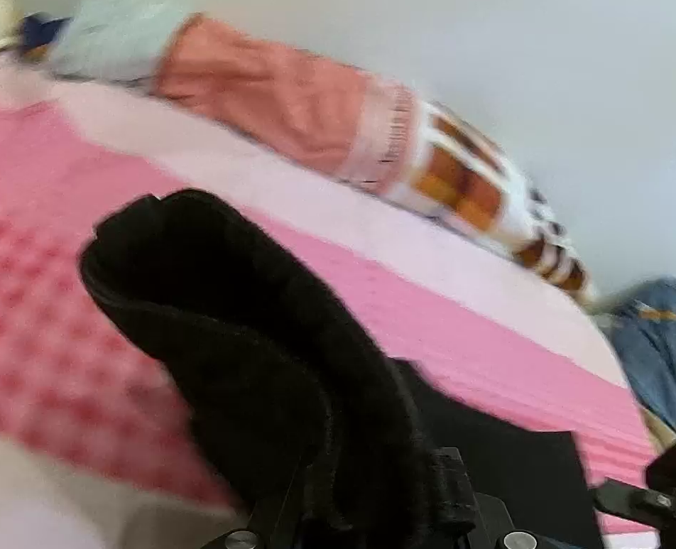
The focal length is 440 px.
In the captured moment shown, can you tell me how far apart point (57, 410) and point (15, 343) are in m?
0.051

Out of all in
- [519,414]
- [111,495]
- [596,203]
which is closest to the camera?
[111,495]

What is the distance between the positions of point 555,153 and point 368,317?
22.96 inches

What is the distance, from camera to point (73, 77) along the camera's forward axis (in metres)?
0.405

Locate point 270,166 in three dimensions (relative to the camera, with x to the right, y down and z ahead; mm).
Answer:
(-80, -128, 502)

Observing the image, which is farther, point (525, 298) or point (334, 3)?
point (525, 298)

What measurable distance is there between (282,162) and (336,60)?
220 mm

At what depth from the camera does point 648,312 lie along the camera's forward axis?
937mm

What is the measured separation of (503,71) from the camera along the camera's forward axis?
636 millimetres

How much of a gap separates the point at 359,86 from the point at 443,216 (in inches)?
8.98

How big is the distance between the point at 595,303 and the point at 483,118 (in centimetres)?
66.9

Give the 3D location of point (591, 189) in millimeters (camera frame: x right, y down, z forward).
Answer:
(524, -197, 804)

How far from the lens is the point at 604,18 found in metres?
0.553

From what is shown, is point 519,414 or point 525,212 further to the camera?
point 525,212

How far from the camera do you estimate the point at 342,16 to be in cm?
56.9

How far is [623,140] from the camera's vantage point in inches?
28.39

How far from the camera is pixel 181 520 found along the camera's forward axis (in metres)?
0.193

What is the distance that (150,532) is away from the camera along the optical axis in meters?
0.180

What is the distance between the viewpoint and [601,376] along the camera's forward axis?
649 mm

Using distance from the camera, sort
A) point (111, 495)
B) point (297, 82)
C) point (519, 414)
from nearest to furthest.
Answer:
point (111, 495) → point (519, 414) → point (297, 82)

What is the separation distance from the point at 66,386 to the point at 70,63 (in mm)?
395

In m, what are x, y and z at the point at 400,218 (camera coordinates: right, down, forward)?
(0.085, -0.078, 0.596)

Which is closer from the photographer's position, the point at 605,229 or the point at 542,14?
the point at 542,14
